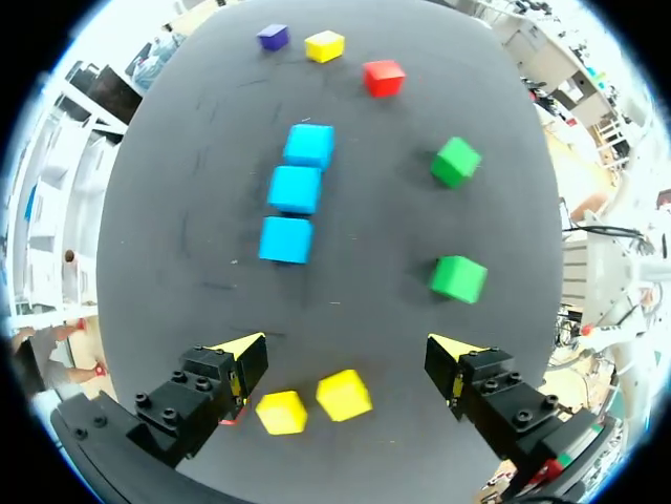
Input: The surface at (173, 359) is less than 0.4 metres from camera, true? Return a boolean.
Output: true
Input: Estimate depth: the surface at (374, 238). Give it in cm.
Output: approx. 18.1 centimetres
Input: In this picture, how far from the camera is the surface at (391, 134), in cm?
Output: approx. 18.6 centimetres
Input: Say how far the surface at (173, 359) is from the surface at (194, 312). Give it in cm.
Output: approx. 7.3 centimetres
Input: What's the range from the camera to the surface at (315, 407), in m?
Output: approx. 0.171 metres
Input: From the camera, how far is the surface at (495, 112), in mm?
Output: approx. 195 millimetres
